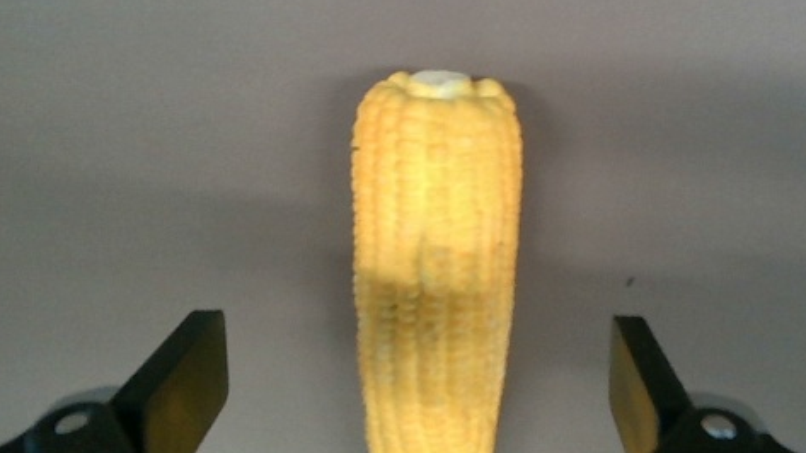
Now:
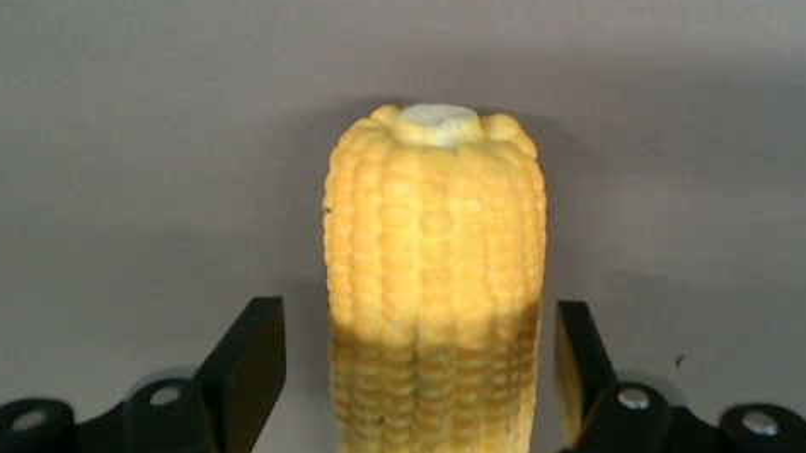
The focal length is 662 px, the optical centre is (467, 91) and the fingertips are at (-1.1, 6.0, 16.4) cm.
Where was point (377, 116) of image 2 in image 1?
[393, 79]
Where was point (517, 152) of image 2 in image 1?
[499, 106]
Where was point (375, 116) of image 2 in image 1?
[391, 79]
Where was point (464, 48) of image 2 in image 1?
[459, 28]
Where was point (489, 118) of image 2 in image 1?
[479, 81]
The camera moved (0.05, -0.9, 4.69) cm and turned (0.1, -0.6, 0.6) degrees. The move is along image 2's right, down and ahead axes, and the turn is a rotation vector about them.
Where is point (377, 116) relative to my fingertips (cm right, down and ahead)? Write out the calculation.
In image 1: (393, 79)
Lens distortion: small
With the camera's turn undone = (393, 79) rotated by (-0.1, 0.6, -0.6) degrees = (400, 81)
Disparity in y = 81 - 116 = -35 px
Pixels from centre = 81 - 91 = -10 px
Depth = (focal length * move down - pixels from centre * move ahead) / disparity = (662 * (-0.9) - (-10) * 4.69) / (-35) = (-595.8 - (-46.9)) / (-35) = -548.9 / (-35) = 15.7 cm
Right of the camera = (x - centre x) * depth / focal length = (377 - 467) * 15.7 / 662 = -2.1 cm
Down from the camera = (y - centre y) * depth / focal length = (116 - 91) * 15.7 / 662 = 0.6 cm
From the fingertips = (right, down, depth) - fingertips = (-2.1, 0.6, 15.7) - (-1.1, 6.0, 16.4) = (-1.0, -5.4, -0.7) cm
If I closed now, would that point be between the fingertips? no
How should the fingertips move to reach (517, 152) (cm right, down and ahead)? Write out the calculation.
In image 1: (499, 106)
Lens distortion: small
With the camera's turn undone = (499, 106) rotated by (-0.1, 0.6, -0.6) degrees = (506, 107)
Disparity in y = 107 - 152 = -45 px
Pixels from centre = 107 - 91 = 16 px
Depth = (focal length * move down - pixels from centre * move ahead) / disparity = (662 * (-0.9) - 16 * 4.69) / (-45) = (-595.8 - 75.04) / (-45) = -670.84 / (-45) = 14.9 cm
Right of the camera = (x - centre x) * depth / focal length = (517 - 467) * 14.9 / 662 = 1.1 cm
Down from the camera = (y - centre y) * depth / focal length = (152 - 91) * 14.9 / 662 = 1.4 cm
From the fingertips = (right, down, depth) - fingertips = (1.1, 1.4, 14.9) - (-1.1, 6.0, 16.4) = (2.2, -4.6, -1.5) cm
If I closed now, would that point be between the fingertips? no
